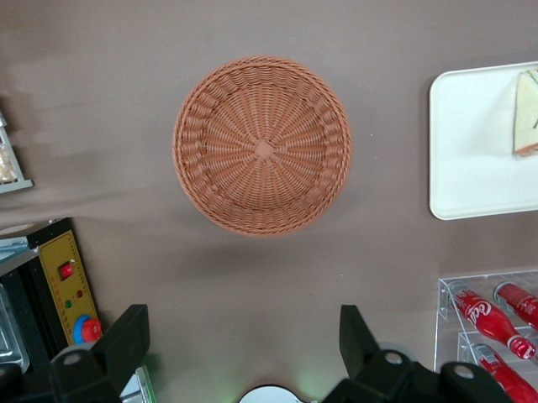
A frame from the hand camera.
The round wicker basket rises 5.5 cm from the table.
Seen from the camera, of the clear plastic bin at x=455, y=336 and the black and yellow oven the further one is the clear plastic bin.
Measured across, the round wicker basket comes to 29.0 cm.
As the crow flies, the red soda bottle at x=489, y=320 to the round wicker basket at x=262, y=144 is 48.3 cm.
